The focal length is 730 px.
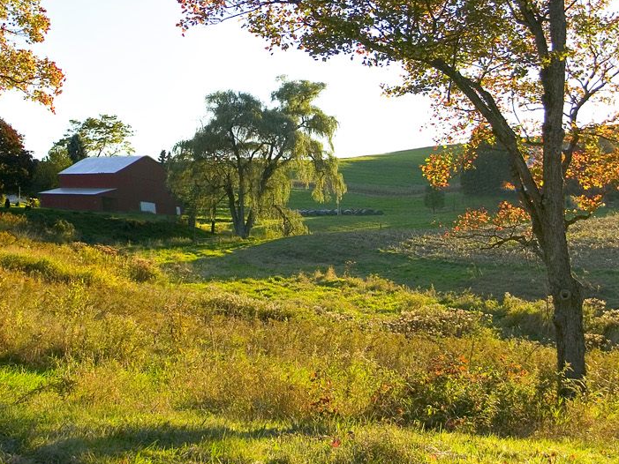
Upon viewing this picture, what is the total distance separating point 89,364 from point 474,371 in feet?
19.7

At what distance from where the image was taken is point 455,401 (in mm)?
10086

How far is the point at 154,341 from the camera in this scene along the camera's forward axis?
1413cm

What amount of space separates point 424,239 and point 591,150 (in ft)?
122

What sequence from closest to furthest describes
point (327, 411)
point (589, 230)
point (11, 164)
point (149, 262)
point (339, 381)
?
point (327, 411)
point (339, 381)
point (149, 262)
point (589, 230)
point (11, 164)

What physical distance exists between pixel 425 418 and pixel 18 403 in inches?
190

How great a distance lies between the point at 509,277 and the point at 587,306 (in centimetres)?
1077

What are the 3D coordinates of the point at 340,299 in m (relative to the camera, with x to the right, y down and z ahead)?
(1.29, 2.59, 29.82)

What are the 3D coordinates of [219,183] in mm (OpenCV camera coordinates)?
(-6781, -3836, 56173)

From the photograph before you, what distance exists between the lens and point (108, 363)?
1195cm

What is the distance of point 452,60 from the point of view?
434 inches

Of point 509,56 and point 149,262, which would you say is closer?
point 509,56

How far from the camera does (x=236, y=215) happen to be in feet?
193

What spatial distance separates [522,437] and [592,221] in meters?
42.5

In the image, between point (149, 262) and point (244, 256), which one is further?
point (244, 256)

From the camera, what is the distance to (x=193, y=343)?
1448cm

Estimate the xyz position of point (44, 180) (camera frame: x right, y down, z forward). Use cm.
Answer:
(-2748, -569, 7784)

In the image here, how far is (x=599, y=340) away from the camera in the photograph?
57.8ft

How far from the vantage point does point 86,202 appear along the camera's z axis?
7376 centimetres

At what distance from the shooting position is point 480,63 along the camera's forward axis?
12101mm

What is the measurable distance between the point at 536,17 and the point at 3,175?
50.3 meters

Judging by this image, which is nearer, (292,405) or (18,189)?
(292,405)

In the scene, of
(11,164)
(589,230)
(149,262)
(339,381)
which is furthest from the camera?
(11,164)
